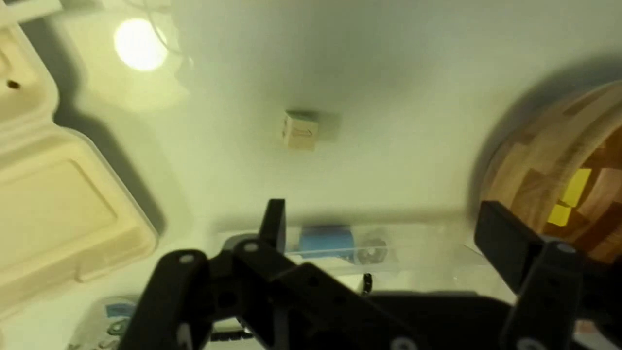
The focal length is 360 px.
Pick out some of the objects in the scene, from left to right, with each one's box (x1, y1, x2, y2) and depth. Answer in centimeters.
1. white foam takeout container: [0, 25, 157, 319]; 35.4 cm
2. small wooden block: [282, 113, 319, 150]; 35.0 cm
3. clear plastic box: [285, 223, 513, 301]; 50.8 cm
4. blue cylindrical object: [299, 226, 355, 261]; 42.5 cm
5. wooden bowl: [481, 82, 622, 262]; 35.5 cm

